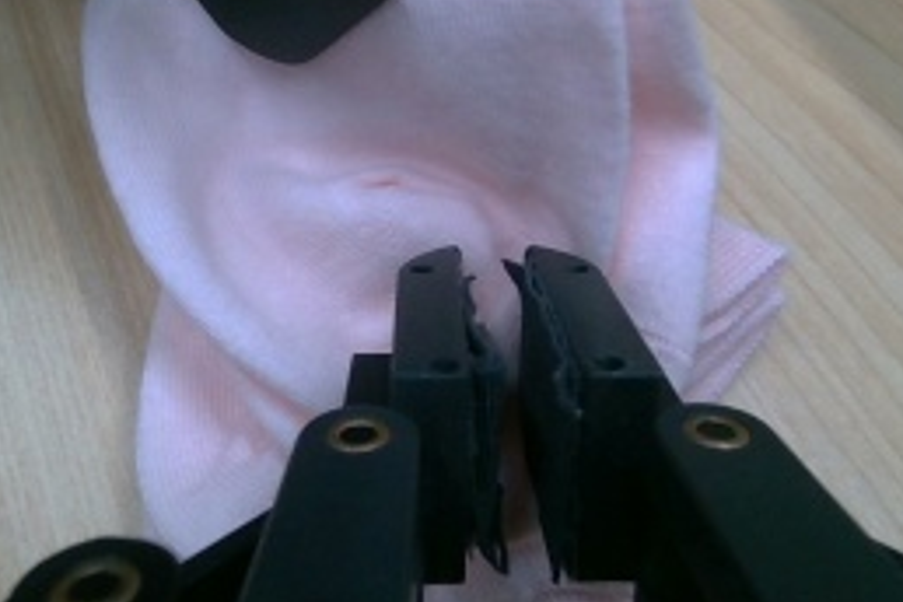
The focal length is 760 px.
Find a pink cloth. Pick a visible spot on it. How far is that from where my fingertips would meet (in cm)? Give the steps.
Where the fingertips would meet: at (489, 303), depth ≈ 11.2 cm
Pink cloth: at (488, 127), depth ≈ 10.4 cm
Ahead = object depth - fingertip depth = 10.4 - 11.2 = -0.8 cm
Right of the fingertips ≈ -0.1 cm
Down from the fingertips ≈ -2.4 cm
Straight-line distance = √(ahead² + right² + down²) = √((-0.8)² + (-0.1)² + (-2.4)²) = 2.5 cm
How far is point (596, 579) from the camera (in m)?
0.073
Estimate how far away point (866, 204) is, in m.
0.144
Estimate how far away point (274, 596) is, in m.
0.049
